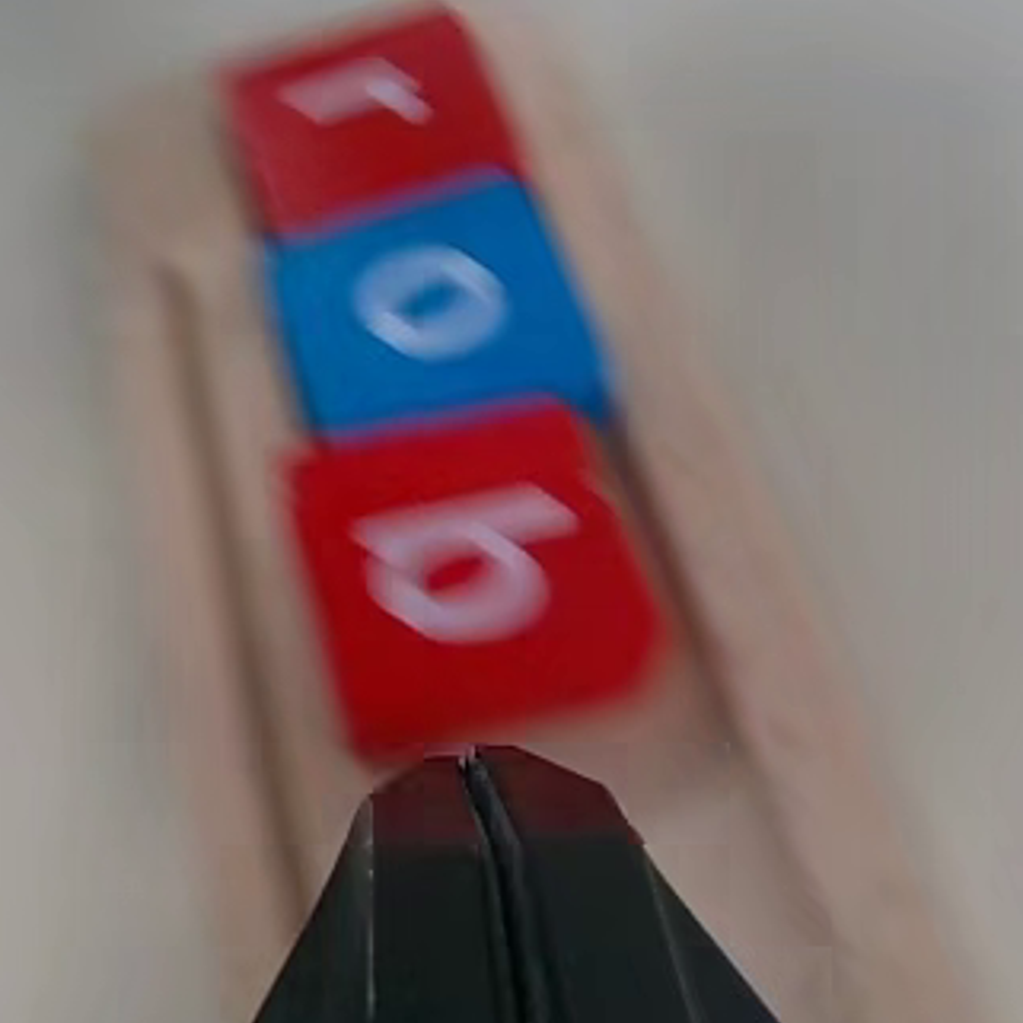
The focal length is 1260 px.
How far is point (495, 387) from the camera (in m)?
0.125
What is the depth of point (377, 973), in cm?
6.7
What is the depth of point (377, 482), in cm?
11.6
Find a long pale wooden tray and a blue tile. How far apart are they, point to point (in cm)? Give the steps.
Long pale wooden tray: at (737, 769), depth ≈ 11.3 cm
Blue tile: at (435, 307), depth ≈ 13.1 cm
Gap across the image ≈ 5.4 cm
Depth gap = 13.1 - 11.3 = 1.8 cm
Total distance = √(gap across the image² + depth gap²) = √(5.4² + 1.8²) = 5.7 cm
